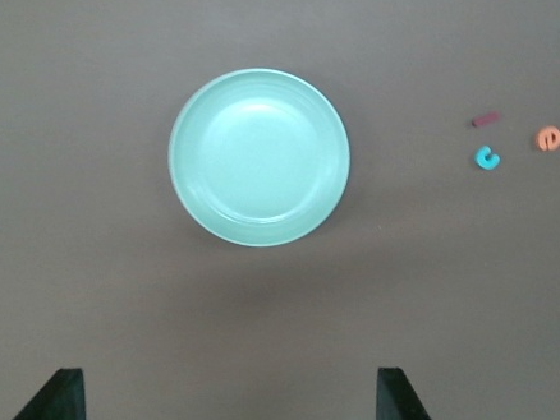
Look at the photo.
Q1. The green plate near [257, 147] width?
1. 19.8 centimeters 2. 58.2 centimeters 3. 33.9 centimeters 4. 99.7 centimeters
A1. 1

